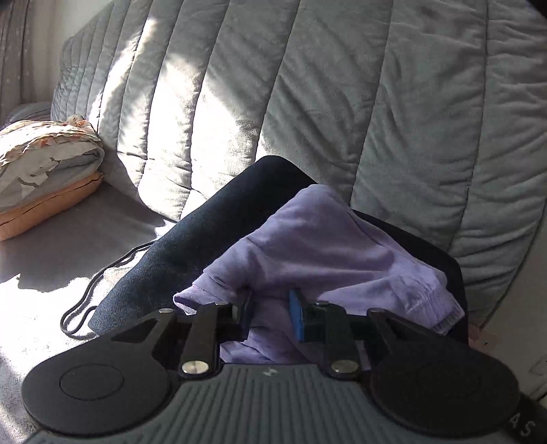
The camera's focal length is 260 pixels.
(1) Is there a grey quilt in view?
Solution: yep
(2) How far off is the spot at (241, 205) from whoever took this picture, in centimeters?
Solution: Roughly 19.4 centimetres.
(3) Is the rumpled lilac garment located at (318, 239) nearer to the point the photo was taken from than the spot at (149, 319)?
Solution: nope
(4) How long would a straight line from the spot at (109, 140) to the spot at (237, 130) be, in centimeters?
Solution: Estimated: 43.1 centimetres.
